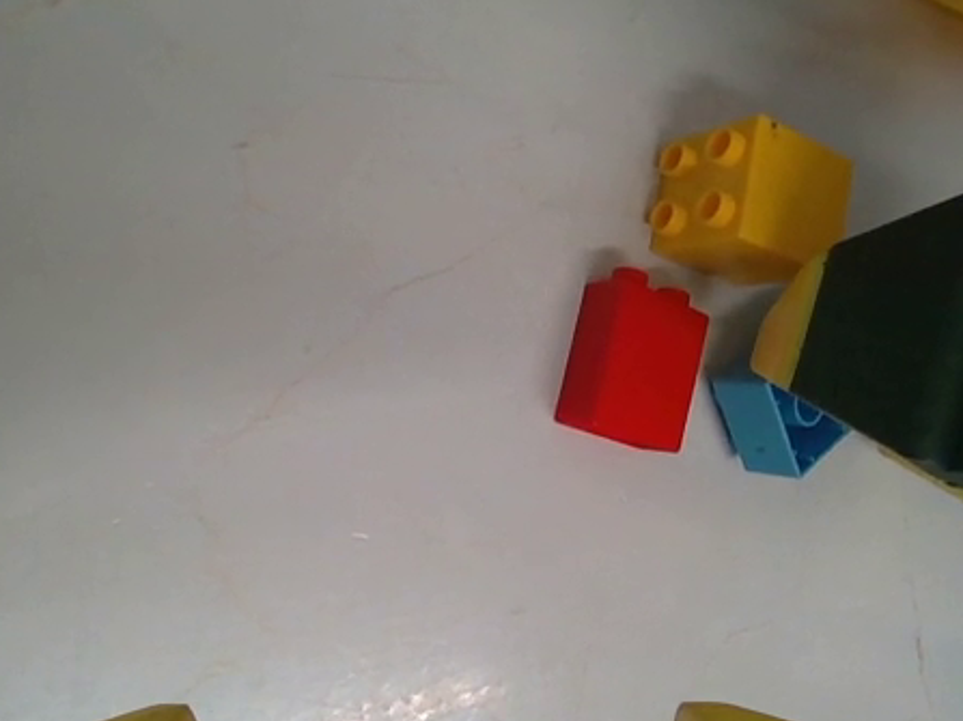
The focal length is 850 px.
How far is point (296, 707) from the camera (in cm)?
19.2
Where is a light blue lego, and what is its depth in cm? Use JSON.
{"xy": [780, 435], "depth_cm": 23.2}
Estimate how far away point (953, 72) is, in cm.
29.8
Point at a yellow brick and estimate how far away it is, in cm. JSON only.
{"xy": [752, 196], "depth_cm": 20.8}
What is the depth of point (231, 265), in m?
0.18
